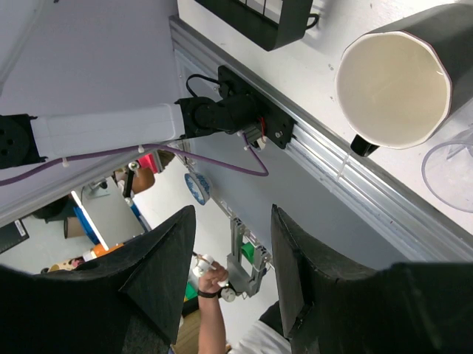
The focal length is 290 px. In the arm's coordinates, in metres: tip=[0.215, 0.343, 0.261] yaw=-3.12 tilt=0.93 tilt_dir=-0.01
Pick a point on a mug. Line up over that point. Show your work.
Mug: at (404, 77)
Spot straight below the gripper: (471, 65)
Error right in the image ≈ -0.025 m
Error up in the image ≈ -0.002 m
Image right, in the arm's axes = (cos(yaw), sin(yaw)) = (cos(-3.12), sin(-3.12)) = (-1.000, -0.022)
Image up, in the arm's axes = (-sin(yaw), cos(yaw)) = (0.022, -1.000)
Move = error right × image right + error up × image up = -0.025 × (-1.000, -0.022) + (-0.002) × (0.022, -1.000) = (0.025, 0.003) m
Target = tip + move = (0.215, 0.343) + (0.025, 0.003) = (0.240, 0.346) m
Distance to move = √(0.025² + 0.003²) = 0.025 m
Lined up already (within 0.02 m)? 0.025 ≥ 0.02, so no
